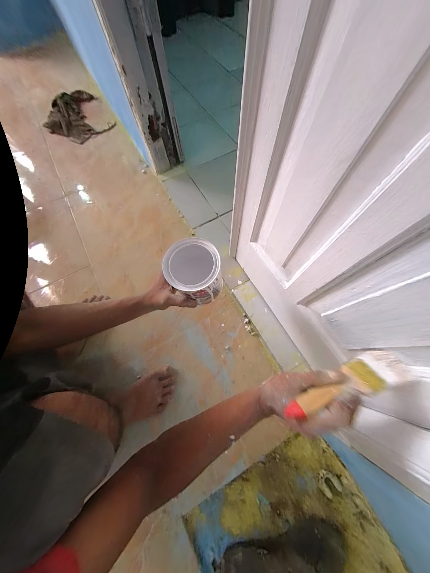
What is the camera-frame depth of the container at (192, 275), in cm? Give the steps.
Edge pixels: (197, 237), (197, 304)
Actual span across the line of sight ≈ 14.0 cm
Span in pixels = 304 - 237 = 67 px
Focal length ≈ 180 px
Depth = focal length × actual span / span in pixels = 180 × 14.0 / 67 = 37.6 cm
